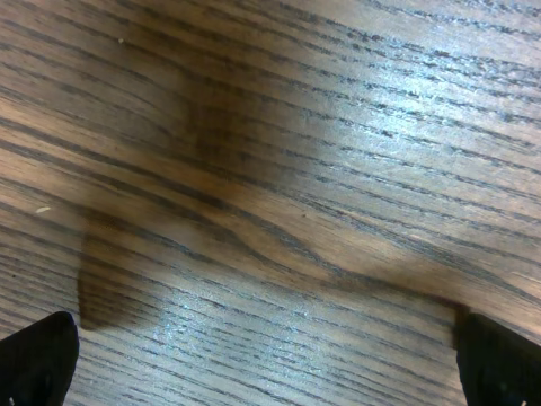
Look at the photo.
Please report the distance between the lens and the spot at pixel (537, 169). Measure in inches. Answer in JSON. Answer: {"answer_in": 3.5}
Estimate the distance from the camera to the spot at pixel (58, 346). Measure in inches. Answer in JSON. Answer: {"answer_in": 3.3}
How far does the camera sit from the spot at pixel (236, 195) (inches)? Answer in JSON. Answer: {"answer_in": 3.6}
depth from camera for the spot at pixel (121, 85)
Measure in inches. Answer in JSON. Answer: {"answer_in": 3.4}
What is the distance between the camera and the spot at pixel (353, 106) (inches)? Answer in JSON. Answer: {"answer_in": 3.4}
Could you check if the spot at pixel (78, 280) is closer to the camera than 2.3 inches? Answer in JSON. Answer: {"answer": false}
